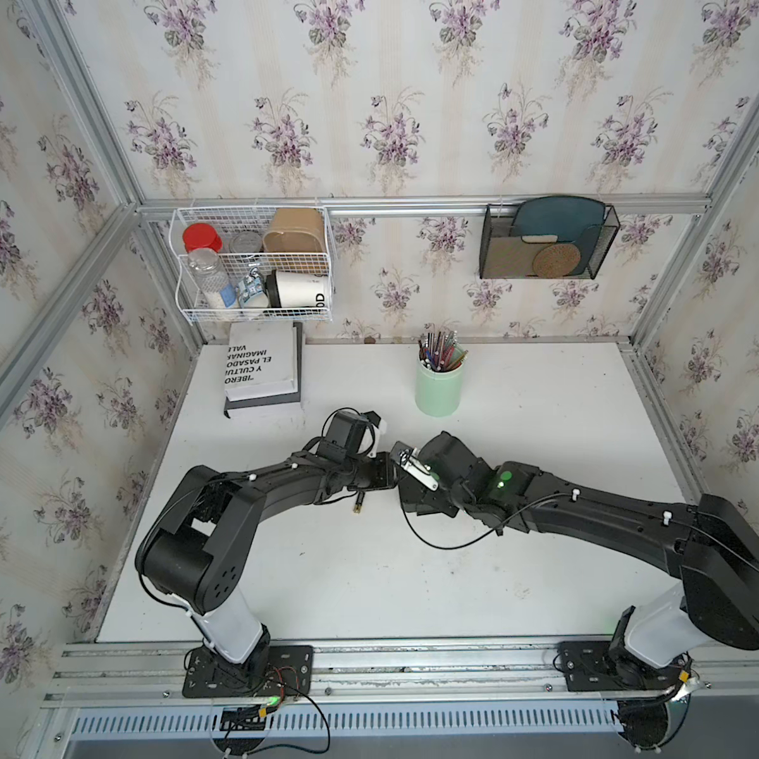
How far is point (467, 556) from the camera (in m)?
0.871
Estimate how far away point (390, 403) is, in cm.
109.5
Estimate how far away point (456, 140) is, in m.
0.898
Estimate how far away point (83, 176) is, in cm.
83.1
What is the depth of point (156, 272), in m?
1.059
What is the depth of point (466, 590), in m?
0.830
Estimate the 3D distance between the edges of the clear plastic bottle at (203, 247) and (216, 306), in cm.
11.7
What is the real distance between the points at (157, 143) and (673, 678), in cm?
130.3
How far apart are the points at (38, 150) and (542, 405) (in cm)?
106.3
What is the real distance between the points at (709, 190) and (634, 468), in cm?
59.6
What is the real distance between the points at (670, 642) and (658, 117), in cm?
87.8
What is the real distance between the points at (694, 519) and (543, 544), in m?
0.463
